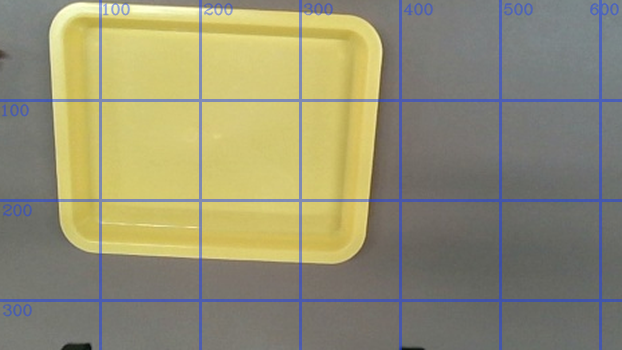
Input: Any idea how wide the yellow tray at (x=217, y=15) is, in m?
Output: 0.33 m
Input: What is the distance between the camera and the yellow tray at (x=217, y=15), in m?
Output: 0.52 m
